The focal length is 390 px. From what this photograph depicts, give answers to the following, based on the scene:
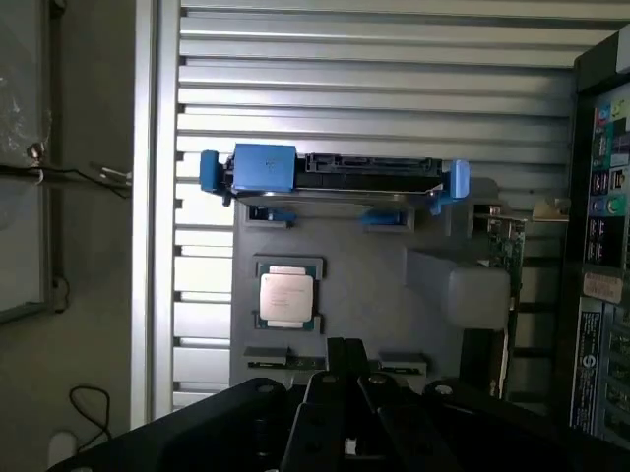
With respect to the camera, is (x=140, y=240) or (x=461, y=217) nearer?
(x=461, y=217)

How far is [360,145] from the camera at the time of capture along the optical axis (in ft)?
1.07

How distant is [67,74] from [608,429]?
1464mm

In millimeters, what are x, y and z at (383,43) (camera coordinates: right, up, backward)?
(58, 166, -324)

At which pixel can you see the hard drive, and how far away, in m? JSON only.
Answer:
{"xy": [335, 178], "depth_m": 0.172}

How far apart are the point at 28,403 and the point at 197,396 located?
4.163ft

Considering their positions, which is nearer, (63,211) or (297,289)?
(297,289)

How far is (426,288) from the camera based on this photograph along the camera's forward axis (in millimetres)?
255

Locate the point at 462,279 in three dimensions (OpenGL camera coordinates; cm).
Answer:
(7.0, -1.9, -18.3)

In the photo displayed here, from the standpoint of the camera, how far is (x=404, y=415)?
86mm

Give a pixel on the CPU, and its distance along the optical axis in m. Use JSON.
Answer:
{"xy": [285, 295], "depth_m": 0.310}

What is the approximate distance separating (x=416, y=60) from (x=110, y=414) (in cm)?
135.3

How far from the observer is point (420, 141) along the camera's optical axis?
326 millimetres

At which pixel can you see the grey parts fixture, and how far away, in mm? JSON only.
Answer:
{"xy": [374, 266], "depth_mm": 321}

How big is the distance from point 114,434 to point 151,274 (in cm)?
116.6

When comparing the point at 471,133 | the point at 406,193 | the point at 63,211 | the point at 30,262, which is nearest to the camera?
the point at 406,193

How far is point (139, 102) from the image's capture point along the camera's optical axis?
327mm

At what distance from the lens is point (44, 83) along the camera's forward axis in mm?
1096

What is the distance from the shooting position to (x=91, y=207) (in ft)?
3.89

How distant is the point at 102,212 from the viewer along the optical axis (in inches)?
46.61
